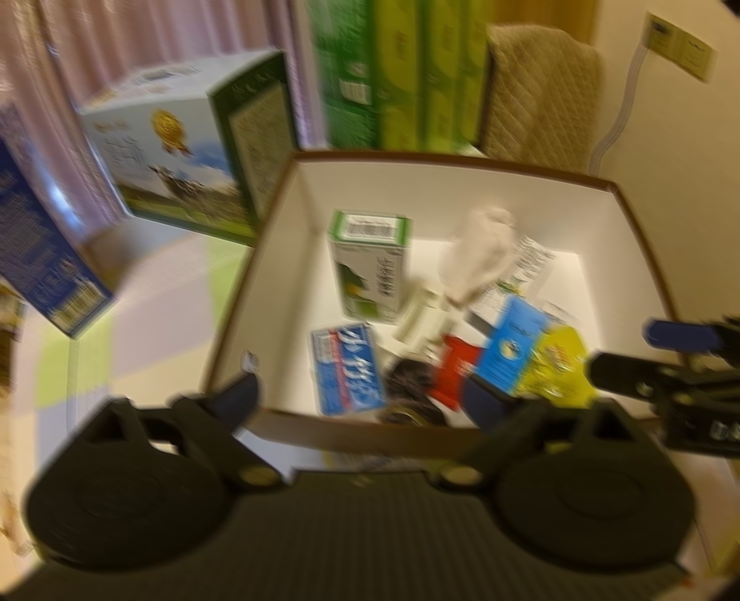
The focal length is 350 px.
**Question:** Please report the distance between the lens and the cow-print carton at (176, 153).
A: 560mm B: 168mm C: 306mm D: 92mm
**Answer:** C

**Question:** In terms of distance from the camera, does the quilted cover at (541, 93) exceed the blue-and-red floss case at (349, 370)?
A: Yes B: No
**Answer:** A

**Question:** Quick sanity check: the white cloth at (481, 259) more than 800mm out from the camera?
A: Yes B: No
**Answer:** B

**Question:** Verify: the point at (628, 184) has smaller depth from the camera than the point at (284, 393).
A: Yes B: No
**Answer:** B

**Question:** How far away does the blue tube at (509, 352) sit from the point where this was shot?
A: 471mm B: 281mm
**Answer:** B

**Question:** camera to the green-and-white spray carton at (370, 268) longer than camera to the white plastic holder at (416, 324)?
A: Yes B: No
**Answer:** B

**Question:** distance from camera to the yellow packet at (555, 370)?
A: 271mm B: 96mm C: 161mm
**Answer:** A

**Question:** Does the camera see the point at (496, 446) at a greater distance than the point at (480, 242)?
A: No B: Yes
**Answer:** A

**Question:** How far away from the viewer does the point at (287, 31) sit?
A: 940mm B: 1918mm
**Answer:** A

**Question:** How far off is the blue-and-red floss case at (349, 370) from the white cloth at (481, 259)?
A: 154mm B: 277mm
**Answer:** A

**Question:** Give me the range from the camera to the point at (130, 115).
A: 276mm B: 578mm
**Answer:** A

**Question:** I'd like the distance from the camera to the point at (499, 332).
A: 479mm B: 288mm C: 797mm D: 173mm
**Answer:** B

